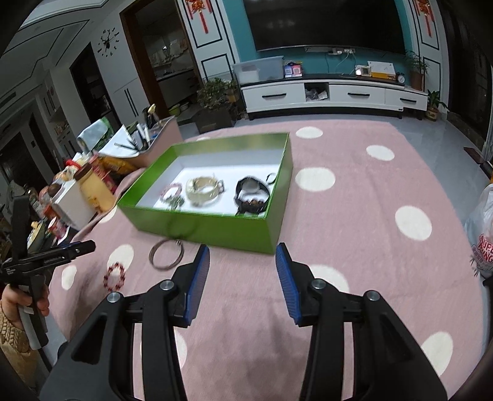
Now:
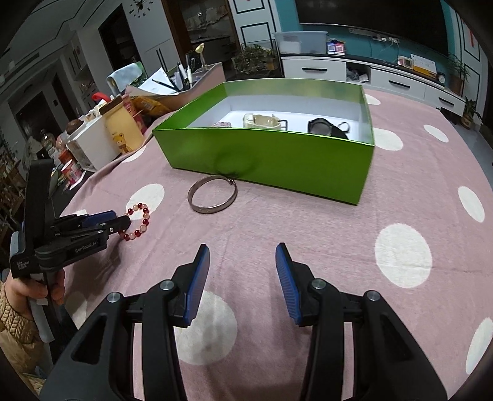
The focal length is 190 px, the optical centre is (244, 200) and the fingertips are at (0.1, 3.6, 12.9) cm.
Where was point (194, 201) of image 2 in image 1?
[154, 261]
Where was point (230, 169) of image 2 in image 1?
[178, 232]
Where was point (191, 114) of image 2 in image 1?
[148, 181]
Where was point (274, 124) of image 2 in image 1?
[213, 185]
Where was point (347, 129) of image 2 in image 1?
[274, 180]
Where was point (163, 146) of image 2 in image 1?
[127, 214]
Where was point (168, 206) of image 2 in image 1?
[137, 265]
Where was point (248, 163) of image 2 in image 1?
[190, 228]
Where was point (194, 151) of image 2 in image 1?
[151, 218]
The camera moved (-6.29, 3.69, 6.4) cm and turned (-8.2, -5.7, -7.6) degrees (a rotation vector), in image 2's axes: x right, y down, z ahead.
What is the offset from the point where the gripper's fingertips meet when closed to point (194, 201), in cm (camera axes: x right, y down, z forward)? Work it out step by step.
In image 1: (154, 261)
Lens distortion: too large to triangulate
Depth ~ 22.8 cm
Right of the camera = (x - centre x) * depth / focal length = (194 - 244) * 22.8 / 190 = -6.0 cm
Down from the camera = (y - centre y) * depth / focal length = (201 - 200) * 22.8 / 190 = 0.1 cm
From the fingertips = (right, down, depth) - fingertips = (-6.0, 0.1, 22.8) - (0.1, 3.6, 12.9) = (-6.1, -3.5, 9.9) cm
Would closing now pinch that exact spot? no
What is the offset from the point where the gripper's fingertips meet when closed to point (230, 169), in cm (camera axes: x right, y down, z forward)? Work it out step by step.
In image 1: (178, 232)
Lens distortion: too large to triangulate
Depth ~ 22.8 cm
Right of the camera = (x - centre x) * depth / focal length = (230 - 244) * 22.8 / 190 = -1.7 cm
Down from the camera = (y - centre y) * depth / focal length = (169 - 200) * 22.8 / 190 = -3.7 cm
From the fingertips = (right, down, depth) - fingertips = (-1.7, -3.7, 22.8) - (0.1, 3.6, 12.9) = (-1.8, -7.3, 9.9) cm
Would closing now pinch that exact spot? no
